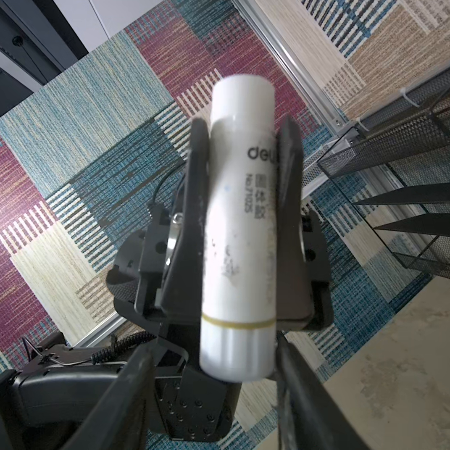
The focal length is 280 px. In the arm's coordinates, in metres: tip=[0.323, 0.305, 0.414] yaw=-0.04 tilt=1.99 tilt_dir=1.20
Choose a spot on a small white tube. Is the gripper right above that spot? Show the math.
Small white tube: at (238, 234)
Going straight down, the gripper lands at: (212, 361)
Error right in the image ≈ 0.029 m
Error up in the image ≈ -0.009 m, ignoring height (the point only appears above the landing spot because of the viewpoint)
Image right, in the arm's axes = (cos(yaw), sin(yaw)) = (cos(-0.04), sin(-0.04)) = (0.999, -0.040)
Image up, in the arm's axes = (-sin(yaw), cos(yaw)) = (0.040, 0.999)
Move = error right × image right + error up × image up = 0.029 × (0.999, -0.040) + (-0.009) × (0.040, 0.999) = (0.029, -0.010) m
New position = tip + move = (0.323, 0.305) + (0.029, -0.010) = (0.352, 0.295) m
Distance to move = √(0.029² + (-0.010)²) = 0.031 m
Lined up (within 0.02 m)? 0.031 ≥ 0.02, so no
